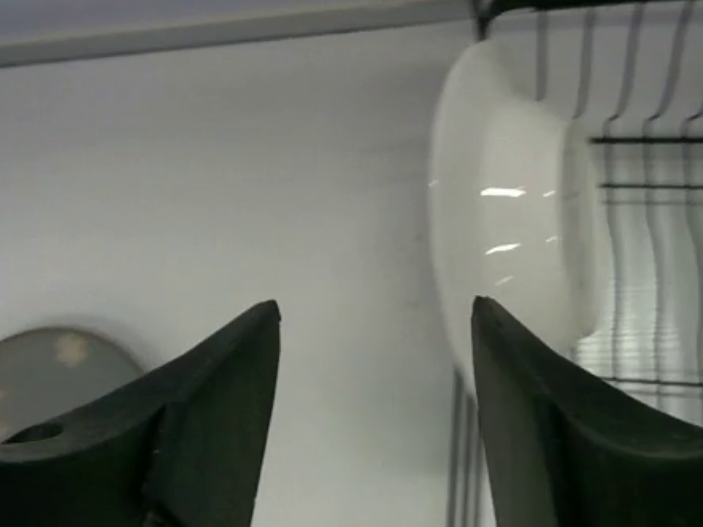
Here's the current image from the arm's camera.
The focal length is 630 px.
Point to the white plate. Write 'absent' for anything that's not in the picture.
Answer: (513, 230)
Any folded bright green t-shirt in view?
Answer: nope
